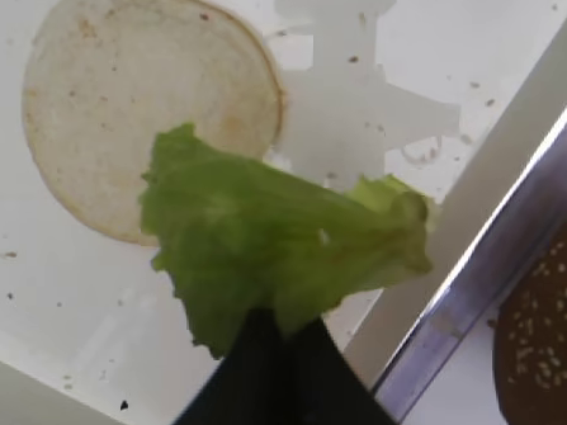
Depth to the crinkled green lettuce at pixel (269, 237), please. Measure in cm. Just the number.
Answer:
11.9
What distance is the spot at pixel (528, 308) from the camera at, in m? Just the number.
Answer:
0.177
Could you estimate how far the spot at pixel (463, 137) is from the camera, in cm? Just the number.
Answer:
21.3
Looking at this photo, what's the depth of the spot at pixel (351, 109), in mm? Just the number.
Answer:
214
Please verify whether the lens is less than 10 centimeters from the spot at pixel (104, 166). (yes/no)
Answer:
No
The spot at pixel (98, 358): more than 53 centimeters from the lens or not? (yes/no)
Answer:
No
